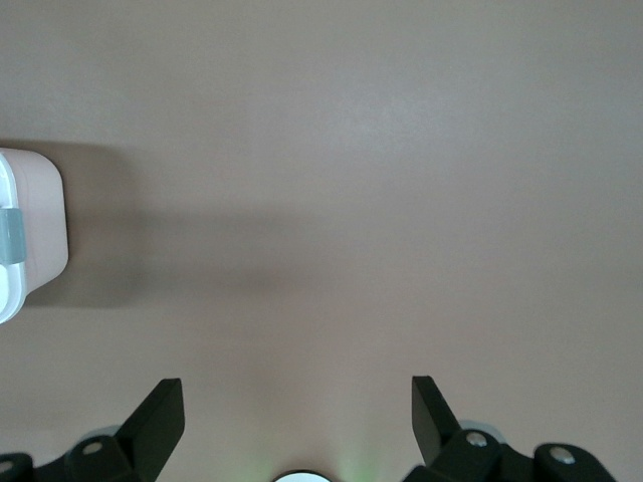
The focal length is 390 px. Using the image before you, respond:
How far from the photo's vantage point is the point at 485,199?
58.7 centimetres

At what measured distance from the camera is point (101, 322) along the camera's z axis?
2.043 ft

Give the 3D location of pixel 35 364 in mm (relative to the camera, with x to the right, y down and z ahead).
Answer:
(-477, 201, 637)

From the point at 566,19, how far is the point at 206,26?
49.7cm

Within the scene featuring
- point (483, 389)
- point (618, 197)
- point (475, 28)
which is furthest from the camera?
point (483, 389)

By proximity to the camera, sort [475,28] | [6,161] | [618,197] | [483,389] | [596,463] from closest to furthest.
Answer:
1. [596,463]
2. [6,161]
3. [475,28]
4. [618,197]
5. [483,389]

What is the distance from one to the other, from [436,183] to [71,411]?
2.335 ft

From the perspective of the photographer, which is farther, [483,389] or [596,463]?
[483,389]

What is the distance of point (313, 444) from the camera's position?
67.8 cm

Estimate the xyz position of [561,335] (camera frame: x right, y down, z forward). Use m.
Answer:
(0.393, 0.155, 0.638)

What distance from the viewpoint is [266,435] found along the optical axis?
673 millimetres

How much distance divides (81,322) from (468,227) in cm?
63.2

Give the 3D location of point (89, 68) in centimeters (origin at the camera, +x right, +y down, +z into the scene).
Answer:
(-32.8, -24.3, 53.8)

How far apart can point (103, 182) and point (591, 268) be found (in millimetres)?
765

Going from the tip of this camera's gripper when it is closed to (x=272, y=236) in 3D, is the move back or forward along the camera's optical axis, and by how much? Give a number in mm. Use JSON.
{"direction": "forward", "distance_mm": 432}

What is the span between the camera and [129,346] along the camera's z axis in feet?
2.076

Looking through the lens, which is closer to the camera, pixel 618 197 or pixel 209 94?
pixel 209 94

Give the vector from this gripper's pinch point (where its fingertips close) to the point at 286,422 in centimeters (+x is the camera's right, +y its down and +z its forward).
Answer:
(-5.3, 25.0, 50.3)

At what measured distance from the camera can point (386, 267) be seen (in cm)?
60.9

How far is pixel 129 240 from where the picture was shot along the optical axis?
0.594 metres

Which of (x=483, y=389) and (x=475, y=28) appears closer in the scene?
(x=475, y=28)

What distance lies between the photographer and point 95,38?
0.530m

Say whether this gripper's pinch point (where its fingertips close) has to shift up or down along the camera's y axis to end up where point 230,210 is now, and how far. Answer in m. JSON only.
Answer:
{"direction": "up", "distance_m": 0.108}

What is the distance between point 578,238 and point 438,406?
60.3 cm

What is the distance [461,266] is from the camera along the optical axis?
610mm

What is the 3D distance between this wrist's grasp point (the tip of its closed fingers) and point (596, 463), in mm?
105

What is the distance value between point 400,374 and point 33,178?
23.81 inches
